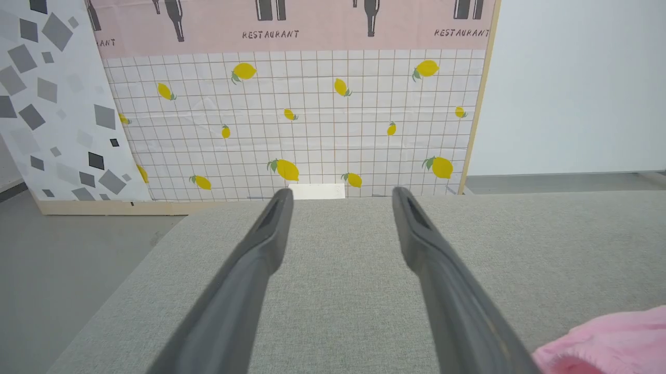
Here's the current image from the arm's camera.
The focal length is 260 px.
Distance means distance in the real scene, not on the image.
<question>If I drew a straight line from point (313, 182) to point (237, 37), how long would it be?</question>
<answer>19.9 inches</answer>
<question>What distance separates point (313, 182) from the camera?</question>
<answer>36.6 inches</answer>
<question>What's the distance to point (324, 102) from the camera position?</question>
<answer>31.7 inches</answer>
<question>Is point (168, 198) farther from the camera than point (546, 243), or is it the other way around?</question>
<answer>point (168, 198)</answer>
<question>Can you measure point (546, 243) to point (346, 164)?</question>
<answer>24.8 inches</answer>
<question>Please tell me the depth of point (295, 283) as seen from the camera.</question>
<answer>11.2 inches</answer>
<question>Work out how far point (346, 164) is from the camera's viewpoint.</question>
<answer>35.3 inches</answer>
